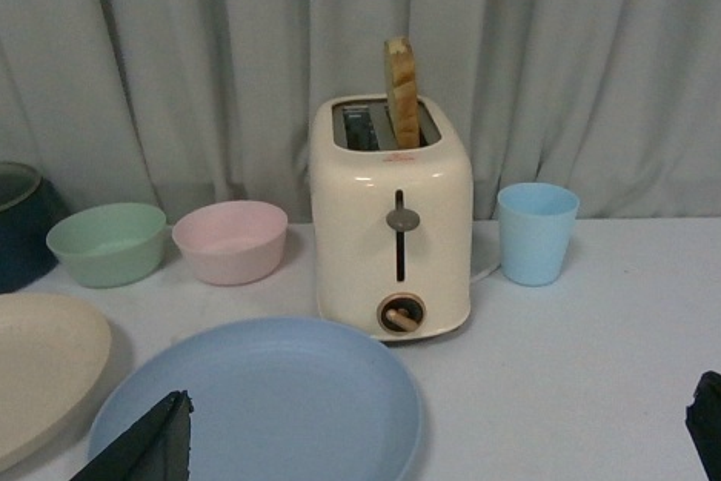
Would swinging the camera left bring the pale blue cup at (548,226) closer to the middle of the image?
A. no
B. yes
-> A.
To bring the toaster at (391,208) horizontally closer to the pale blue cup at (548,226), is moving it leftward in the image the wrong way?
A. no
B. yes
-> B.
With a close-up lens at one fixed working distance, which of the toaster at (391,208) or the pale blue cup at (548,226) would take more scanning to image completely?
A. the toaster
B. the pale blue cup
-> A.
Suppose a life-size photo of the pale blue cup at (548,226) is scaled to the real-world size of the toaster at (391,208). Does it get enlarged?
A. no
B. yes
-> B.
